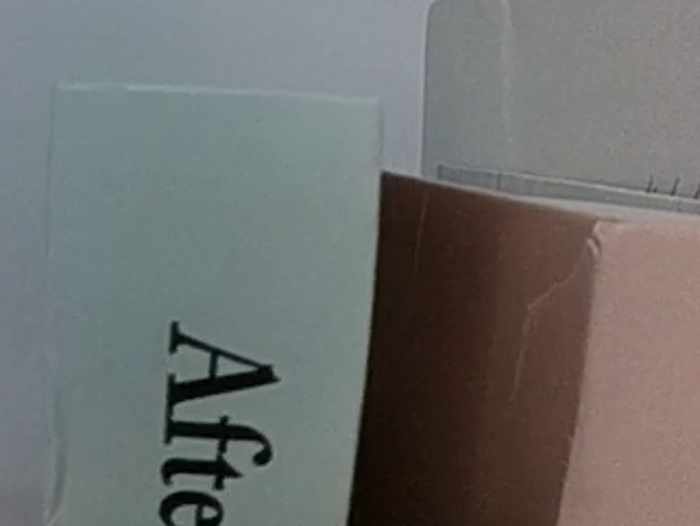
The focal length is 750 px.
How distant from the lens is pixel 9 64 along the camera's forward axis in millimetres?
396

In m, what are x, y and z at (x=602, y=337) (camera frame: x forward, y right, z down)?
(0.076, 0.027, 0.008)

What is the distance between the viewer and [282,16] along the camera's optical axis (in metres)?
0.419

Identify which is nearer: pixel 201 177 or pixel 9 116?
pixel 201 177

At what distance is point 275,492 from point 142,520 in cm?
1.7

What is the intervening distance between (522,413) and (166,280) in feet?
0.149

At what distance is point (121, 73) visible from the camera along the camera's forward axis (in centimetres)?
40.8

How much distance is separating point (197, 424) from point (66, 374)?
1.6cm

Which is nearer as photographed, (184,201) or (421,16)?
(184,201)

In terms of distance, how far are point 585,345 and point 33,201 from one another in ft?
1.300

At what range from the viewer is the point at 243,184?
3.17 inches

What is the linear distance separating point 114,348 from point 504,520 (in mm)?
52

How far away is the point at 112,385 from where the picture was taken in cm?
8.2

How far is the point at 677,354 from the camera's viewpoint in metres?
0.079

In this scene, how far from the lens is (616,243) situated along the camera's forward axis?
75 millimetres

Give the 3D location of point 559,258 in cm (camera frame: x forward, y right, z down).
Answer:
(8.2, 2.3, 0.0)

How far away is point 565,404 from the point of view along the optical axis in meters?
0.080

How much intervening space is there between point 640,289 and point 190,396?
0.167 ft

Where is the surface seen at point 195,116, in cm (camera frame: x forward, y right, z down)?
(7.8, -1.7, -1.6)

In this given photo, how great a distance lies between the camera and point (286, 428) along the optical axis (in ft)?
0.286

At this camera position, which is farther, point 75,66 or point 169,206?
point 75,66
